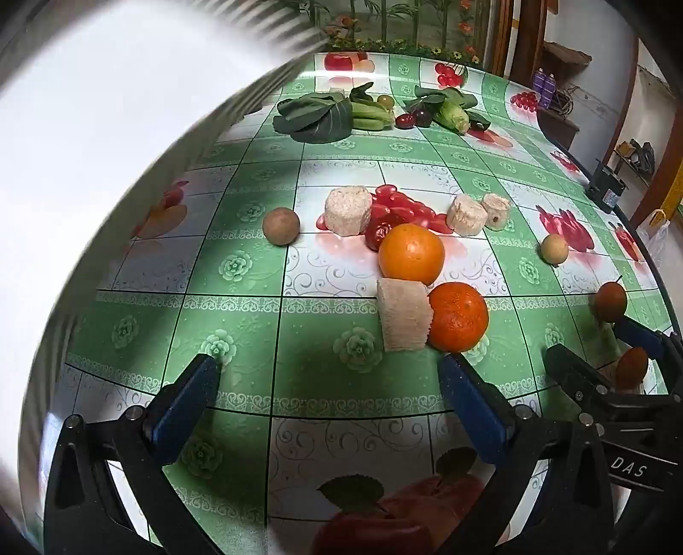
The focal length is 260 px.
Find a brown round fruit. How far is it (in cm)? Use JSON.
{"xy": [281, 222], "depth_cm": 14.3}
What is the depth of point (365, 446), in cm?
9.1
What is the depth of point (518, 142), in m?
0.30
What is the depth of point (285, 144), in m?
0.24
